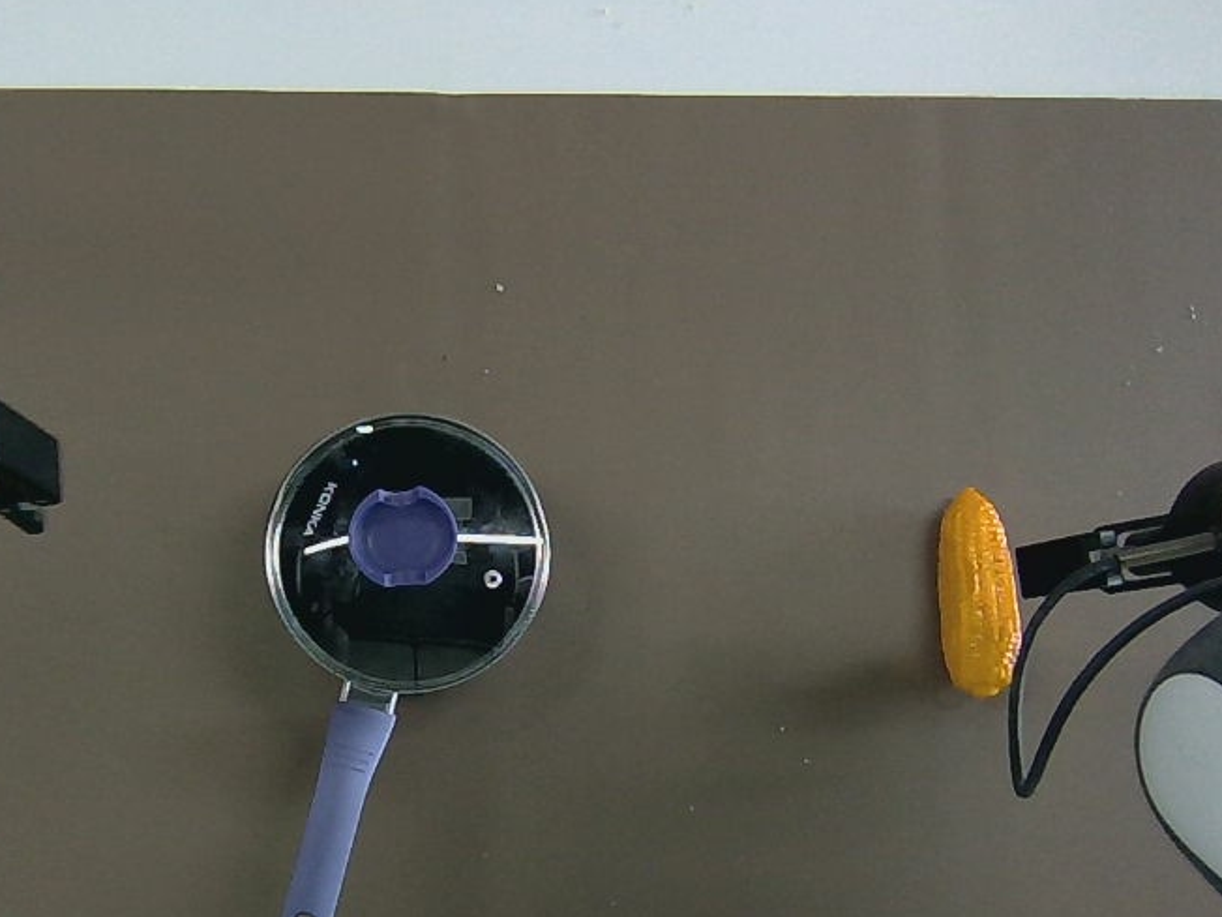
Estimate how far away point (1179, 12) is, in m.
0.914
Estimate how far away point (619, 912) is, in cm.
83.9
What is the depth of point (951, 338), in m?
0.880
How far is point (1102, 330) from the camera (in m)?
0.879
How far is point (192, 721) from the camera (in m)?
0.852
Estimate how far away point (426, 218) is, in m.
0.888
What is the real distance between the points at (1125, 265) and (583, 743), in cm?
49.9
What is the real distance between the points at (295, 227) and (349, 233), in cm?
3.8
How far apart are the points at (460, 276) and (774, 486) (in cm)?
25.9
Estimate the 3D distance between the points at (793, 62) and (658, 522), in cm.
34.5
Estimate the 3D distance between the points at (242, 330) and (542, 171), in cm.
23.5
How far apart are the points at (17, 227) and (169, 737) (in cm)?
36.9
